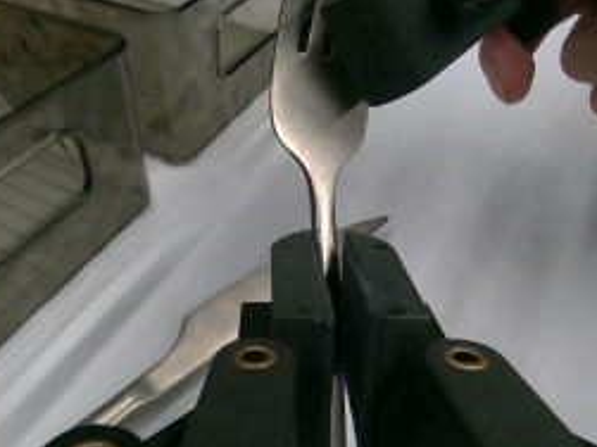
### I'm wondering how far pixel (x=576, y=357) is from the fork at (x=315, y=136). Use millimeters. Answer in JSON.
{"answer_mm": 152}

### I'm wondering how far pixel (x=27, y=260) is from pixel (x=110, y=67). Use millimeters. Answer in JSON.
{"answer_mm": 72}

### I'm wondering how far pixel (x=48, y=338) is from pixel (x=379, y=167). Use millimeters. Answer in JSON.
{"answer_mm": 170}

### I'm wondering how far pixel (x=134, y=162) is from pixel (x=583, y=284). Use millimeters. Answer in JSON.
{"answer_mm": 195}

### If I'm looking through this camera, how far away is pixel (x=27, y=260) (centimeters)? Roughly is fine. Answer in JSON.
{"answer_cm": 17}

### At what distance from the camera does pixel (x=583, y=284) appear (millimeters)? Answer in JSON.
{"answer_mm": 221}

